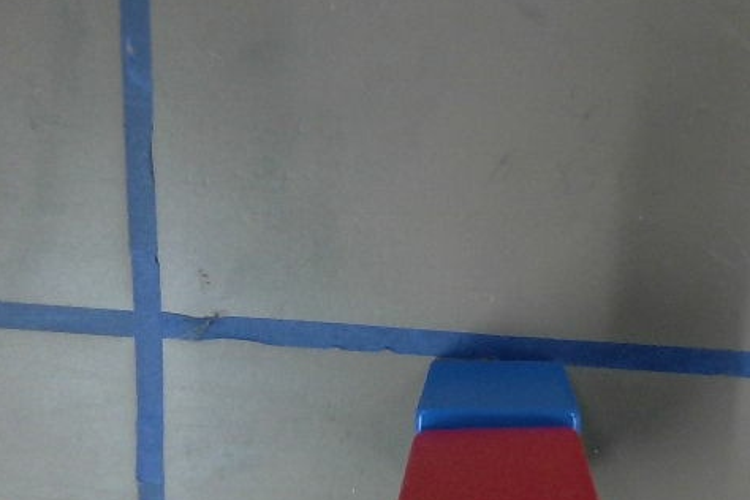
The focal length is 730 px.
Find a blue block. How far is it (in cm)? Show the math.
Pixel: (469, 393)
Opposite edges: (421, 395), (573, 395)
Apparent size = 573 − 421 = 152 px
True size ≈ 4.8 cm
Distance from the camera = focal length × true size ÷ apparent size = 730 × 4.8 ÷ 152 = 23.1 cm
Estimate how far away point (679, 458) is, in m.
0.270
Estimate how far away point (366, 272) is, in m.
0.258
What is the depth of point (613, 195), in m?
0.251
